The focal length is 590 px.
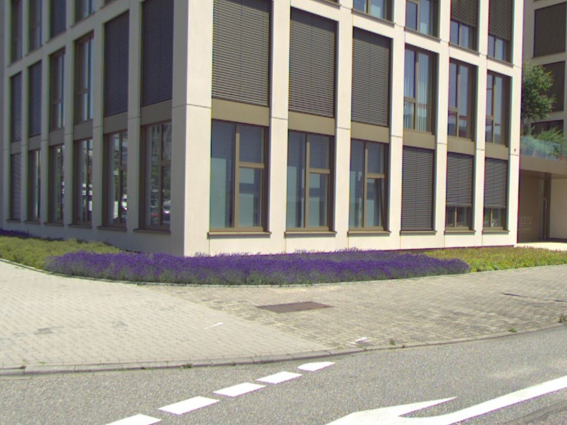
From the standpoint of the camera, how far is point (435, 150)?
885 inches

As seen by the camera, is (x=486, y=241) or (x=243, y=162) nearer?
(x=243, y=162)

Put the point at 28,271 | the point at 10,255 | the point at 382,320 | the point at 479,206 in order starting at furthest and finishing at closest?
the point at 479,206 > the point at 10,255 > the point at 28,271 > the point at 382,320

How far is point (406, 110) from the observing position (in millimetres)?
21931

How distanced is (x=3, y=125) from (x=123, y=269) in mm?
19568

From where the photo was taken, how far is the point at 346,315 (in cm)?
947

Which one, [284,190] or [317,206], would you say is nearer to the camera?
[284,190]

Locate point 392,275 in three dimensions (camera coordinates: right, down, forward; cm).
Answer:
(267, 148, 1448)

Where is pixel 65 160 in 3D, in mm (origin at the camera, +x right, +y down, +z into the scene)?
(-8106, -1860, 21933)

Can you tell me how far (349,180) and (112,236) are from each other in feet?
25.7

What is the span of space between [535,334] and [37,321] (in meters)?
7.29

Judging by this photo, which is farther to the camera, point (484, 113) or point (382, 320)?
point (484, 113)

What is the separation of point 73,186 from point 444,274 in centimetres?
1369

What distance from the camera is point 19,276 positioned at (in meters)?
12.4

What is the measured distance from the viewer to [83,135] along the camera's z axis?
2093cm

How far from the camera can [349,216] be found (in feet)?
63.4

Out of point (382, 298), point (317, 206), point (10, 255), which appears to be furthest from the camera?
point (317, 206)

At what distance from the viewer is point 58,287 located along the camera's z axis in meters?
11.1

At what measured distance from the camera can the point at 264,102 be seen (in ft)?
56.5

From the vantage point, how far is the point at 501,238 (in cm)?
2542

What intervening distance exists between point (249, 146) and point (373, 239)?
5.60 metres

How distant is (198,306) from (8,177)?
21846 mm

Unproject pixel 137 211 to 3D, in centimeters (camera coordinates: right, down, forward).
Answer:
(-433, -4, 1757)
